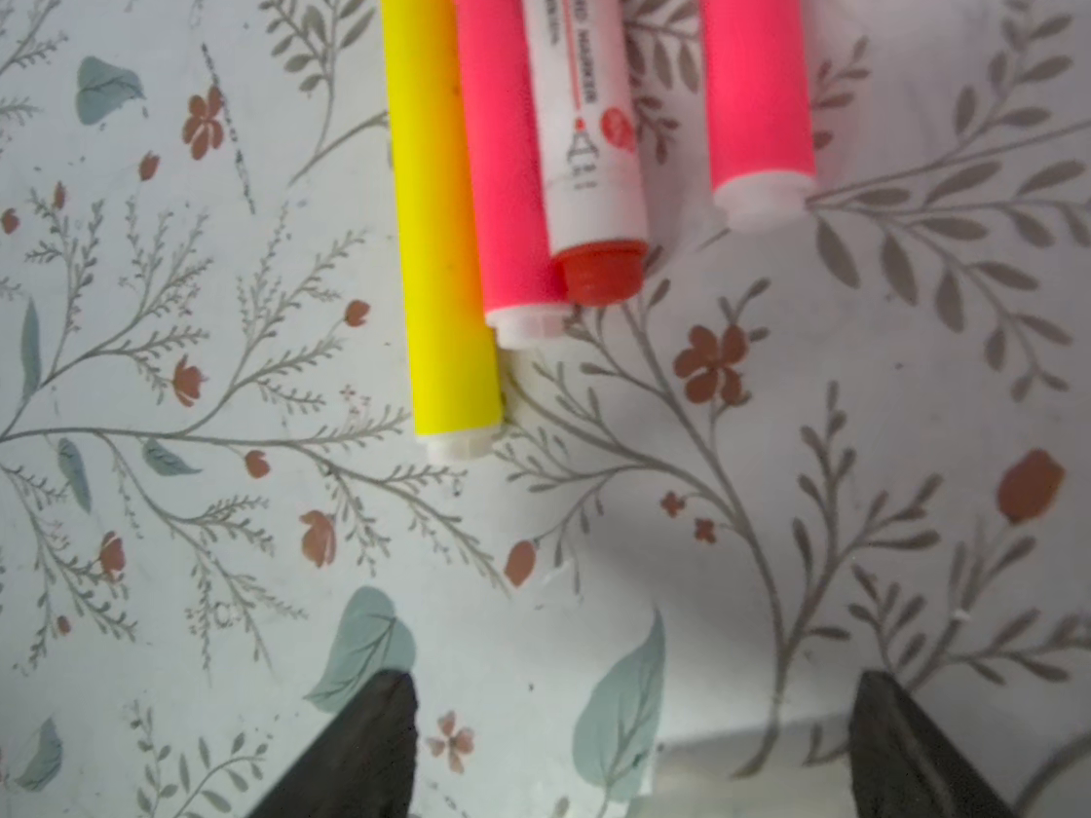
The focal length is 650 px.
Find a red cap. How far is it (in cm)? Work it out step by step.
Pixel: (603, 270)
Opposite edges: (563, 278), (642, 270)
Span in pixels = √((642 - 563)² + (278 - 270)²) = 79 px
Physical span ≈ 1.3 cm
Distance = focal length · physical span / span in pixels = 650 · 1.3 / 79 = 10.7 cm
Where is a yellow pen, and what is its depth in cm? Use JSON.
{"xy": [447, 335], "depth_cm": 11.5}
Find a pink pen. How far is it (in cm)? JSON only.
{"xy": [752, 58], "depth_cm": 9.3}
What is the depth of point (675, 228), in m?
0.111
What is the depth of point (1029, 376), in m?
0.090
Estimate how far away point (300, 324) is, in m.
0.148
